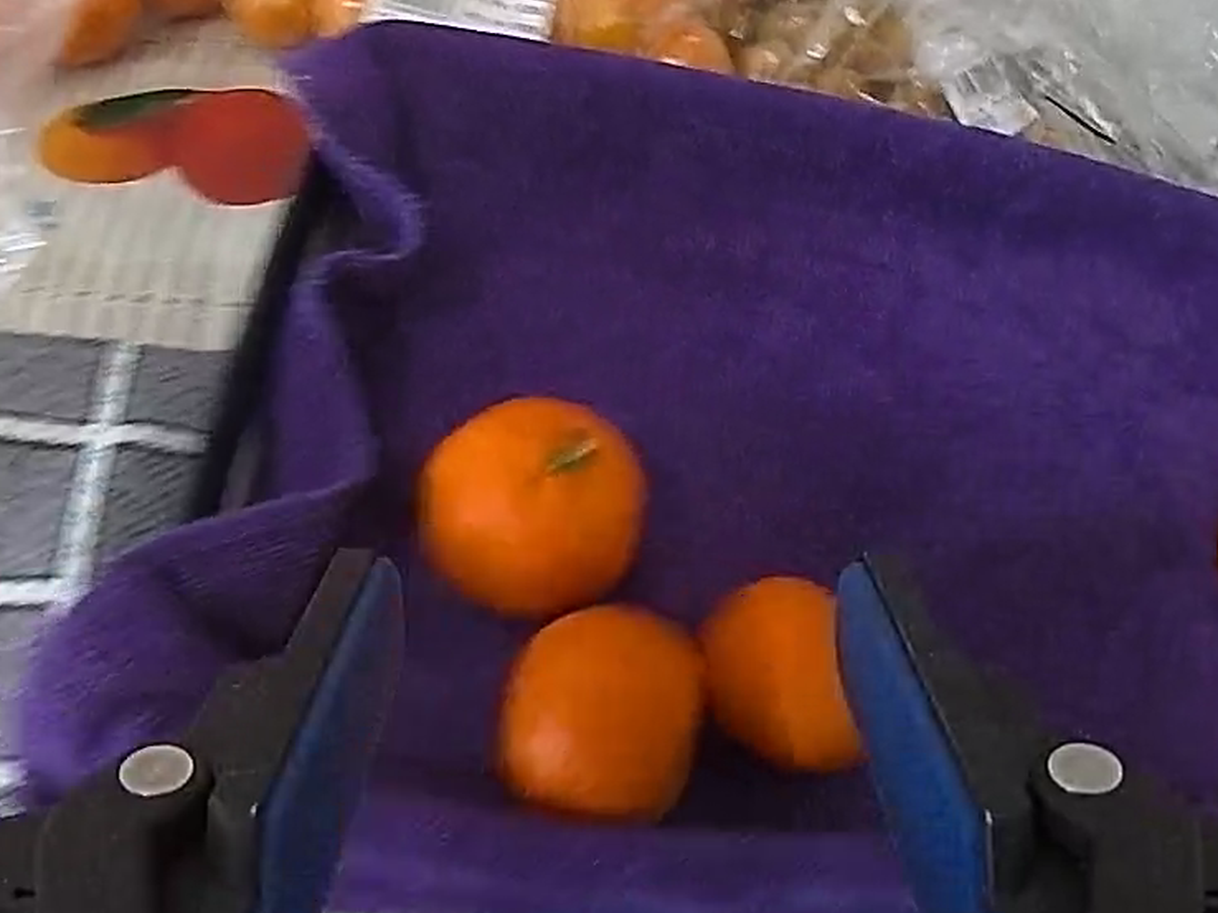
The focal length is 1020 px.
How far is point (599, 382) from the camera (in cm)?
23.8
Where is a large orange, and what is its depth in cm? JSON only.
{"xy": [530, 506], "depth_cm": 17.6}
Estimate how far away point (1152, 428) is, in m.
0.26
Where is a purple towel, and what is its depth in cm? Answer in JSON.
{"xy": [1015, 370], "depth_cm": 26.9}
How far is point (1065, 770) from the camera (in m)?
0.07
